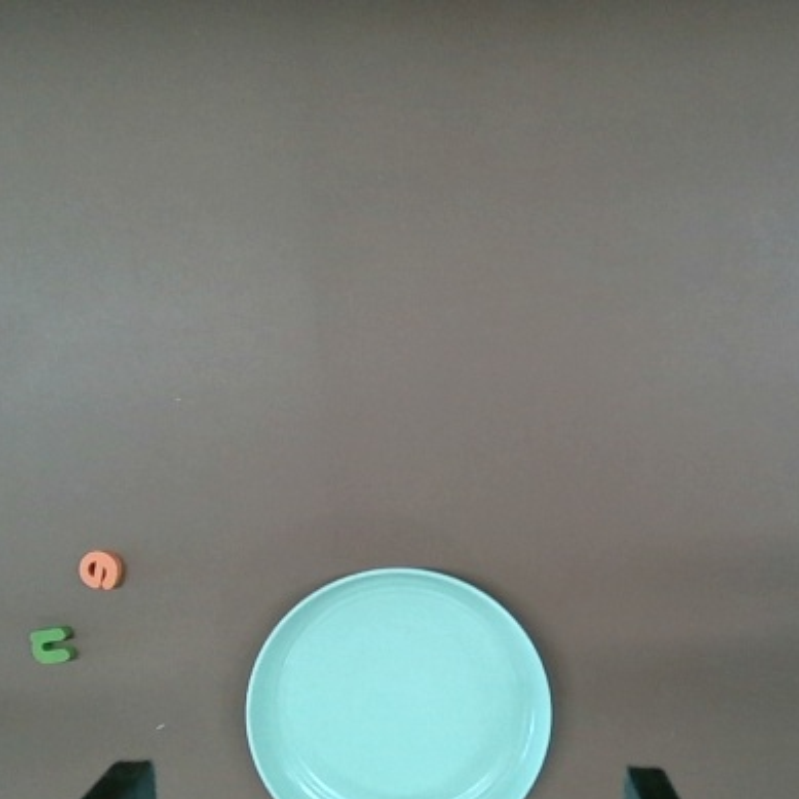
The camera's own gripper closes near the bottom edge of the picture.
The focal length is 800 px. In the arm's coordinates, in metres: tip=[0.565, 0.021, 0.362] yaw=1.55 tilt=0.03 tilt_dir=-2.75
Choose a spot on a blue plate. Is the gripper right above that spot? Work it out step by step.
Blue plate: pixel (399, 707)
Spot straight below the gripper: (434, 539)
Error right in the image ≈ -0.025 m
Error up in the image ≈ -0.113 m
Image right, in the arm's axes = (cos(yaw), sin(yaw)) = (cos(1.55), sin(1.55)) = (0.021, 1.000)
Image up, in the arm's axes = (-sin(yaw), cos(yaw)) = (-1.000, 0.021)
Move = error right × image right + error up × image up = -0.025 × (0.021, 1.000) + (-0.113) × (-1.000, 0.021) = (0.112, -0.027) m
New position = tip + move = (0.565, 0.021) + (0.112, -0.027) = (0.677, -0.006) m
Distance to move = √(0.112² + (-0.027)²) = 0.115 m
Lined up (within 0.02 m)? 0.115 ≥ 0.02, so no
